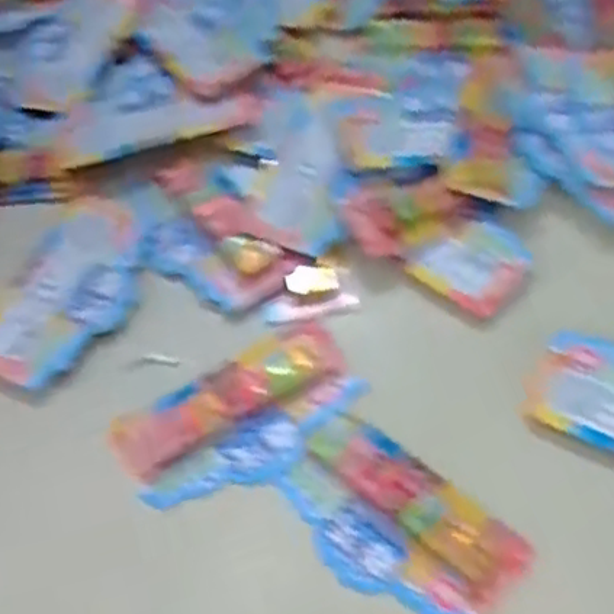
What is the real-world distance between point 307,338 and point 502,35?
28.9 centimetres

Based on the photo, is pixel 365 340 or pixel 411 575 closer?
pixel 411 575

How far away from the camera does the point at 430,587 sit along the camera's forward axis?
42.6cm

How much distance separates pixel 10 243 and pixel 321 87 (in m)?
0.254

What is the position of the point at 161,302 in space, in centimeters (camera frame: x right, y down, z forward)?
(-9.5, -0.3, 53.0)

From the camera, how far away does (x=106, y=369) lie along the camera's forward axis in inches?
19.91

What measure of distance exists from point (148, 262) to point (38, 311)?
7.9 centimetres

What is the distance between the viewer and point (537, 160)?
1.808 ft

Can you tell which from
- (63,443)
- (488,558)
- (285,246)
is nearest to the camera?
(488,558)

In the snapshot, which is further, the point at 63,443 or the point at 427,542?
the point at 63,443

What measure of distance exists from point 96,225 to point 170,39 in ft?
0.577

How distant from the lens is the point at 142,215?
0.566 meters

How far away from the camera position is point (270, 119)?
0.592 meters

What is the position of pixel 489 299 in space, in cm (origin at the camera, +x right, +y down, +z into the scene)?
(11.7, -0.5, 51.8)

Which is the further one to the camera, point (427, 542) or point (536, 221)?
point (536, 221)

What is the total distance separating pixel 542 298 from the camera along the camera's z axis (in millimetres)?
521

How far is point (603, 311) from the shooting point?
1.743ft

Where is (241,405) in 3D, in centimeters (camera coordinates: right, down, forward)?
(-3.9, 6.0, 48.8)

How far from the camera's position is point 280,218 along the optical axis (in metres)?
0.541

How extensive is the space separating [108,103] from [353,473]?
1.133 ft

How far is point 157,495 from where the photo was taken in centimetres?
46.5

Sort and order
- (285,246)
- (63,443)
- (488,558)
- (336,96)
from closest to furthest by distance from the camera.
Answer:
(488,558), (63,443), (285,246), (336,96)

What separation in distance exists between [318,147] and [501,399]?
212 mm
